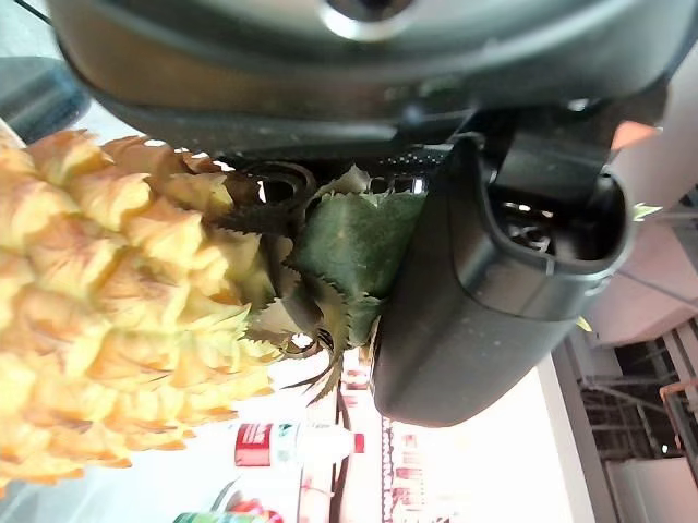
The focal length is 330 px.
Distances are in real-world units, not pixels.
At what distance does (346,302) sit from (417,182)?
0.03 metres

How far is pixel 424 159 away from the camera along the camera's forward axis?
0.242 ft

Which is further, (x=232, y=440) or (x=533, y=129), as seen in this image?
(x=232, y=440)

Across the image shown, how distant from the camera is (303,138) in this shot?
0.195ft

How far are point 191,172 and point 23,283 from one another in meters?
0.04

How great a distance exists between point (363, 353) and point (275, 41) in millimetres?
72

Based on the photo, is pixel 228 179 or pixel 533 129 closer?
pixel 533 129

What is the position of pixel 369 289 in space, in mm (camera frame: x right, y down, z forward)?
(1, 3, 77)

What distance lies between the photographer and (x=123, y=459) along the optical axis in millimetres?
95

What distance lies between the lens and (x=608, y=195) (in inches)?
2.25

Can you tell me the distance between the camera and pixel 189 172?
87 millimetres

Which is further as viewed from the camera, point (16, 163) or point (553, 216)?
point (16, 163)

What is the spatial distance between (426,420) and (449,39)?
8.6cm

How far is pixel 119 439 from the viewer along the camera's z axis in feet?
0.30

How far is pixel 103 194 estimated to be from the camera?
0.08 m

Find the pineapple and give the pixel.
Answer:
(121, 317)

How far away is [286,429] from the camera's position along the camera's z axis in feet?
1.49

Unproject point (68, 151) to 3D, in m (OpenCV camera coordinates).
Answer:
(-0.078, -0.033, 0.087)
